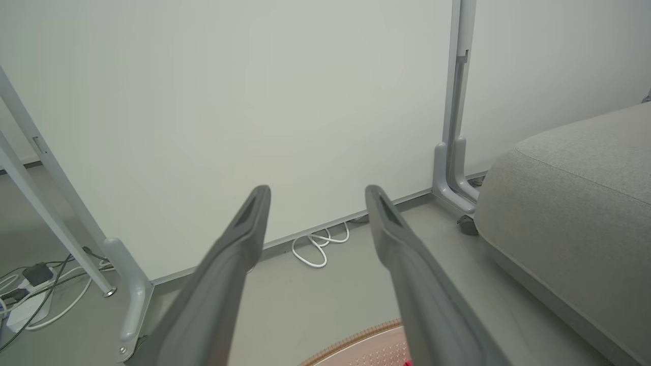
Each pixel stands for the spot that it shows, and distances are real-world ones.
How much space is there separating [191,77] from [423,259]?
0.573m

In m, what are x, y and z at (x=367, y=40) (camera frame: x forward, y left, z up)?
(0.580, -0.101, 0.317)

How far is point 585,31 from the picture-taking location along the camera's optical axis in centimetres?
76.7

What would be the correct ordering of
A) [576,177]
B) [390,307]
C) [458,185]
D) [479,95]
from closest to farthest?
[576,177] → [390,307] → [479,95] → [458,185]

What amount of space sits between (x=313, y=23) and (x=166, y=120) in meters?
0.376

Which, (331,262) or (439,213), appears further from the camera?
(439,213)

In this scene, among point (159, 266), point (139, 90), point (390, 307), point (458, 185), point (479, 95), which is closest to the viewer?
point (139, 90)

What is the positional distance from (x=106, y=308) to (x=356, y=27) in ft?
3.411

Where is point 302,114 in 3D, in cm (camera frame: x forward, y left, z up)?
(60.5, 5.4, 14.7)

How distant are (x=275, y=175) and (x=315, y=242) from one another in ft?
0.938

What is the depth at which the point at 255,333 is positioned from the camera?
579 mm

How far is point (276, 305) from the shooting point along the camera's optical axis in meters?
0.637

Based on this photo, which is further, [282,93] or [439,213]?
[439,213]

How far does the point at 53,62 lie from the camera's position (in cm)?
41.8

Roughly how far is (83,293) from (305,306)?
749 mm

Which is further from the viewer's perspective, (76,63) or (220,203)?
(220,203)

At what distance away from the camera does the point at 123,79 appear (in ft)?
1.525

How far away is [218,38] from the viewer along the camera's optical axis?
487 mm

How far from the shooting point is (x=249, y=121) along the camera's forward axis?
57.3 centimetres

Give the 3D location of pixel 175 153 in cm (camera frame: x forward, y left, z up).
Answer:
(55.1, 33.7, 4.7)

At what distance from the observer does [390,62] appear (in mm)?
620

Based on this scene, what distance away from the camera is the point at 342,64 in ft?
1.918

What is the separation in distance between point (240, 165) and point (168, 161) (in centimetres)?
15.7
